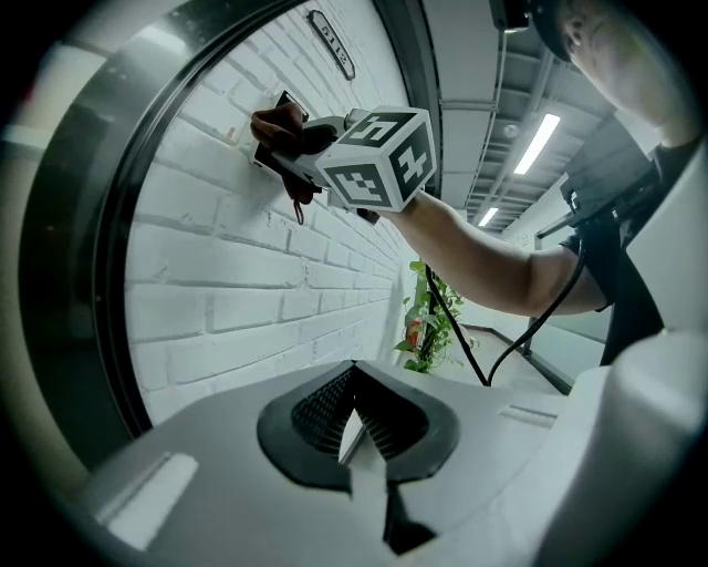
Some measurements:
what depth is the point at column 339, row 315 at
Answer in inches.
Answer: Approximately 20.0 in.
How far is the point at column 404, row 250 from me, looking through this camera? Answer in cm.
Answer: Approximately 145.9 cm.
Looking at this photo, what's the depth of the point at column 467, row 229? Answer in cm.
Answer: Approximately 17.5 cm.
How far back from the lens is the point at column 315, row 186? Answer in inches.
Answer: Approximately 8.3 in.
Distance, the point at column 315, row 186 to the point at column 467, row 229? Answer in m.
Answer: Approximately 0.206 m.
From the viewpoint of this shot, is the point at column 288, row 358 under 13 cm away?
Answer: No.
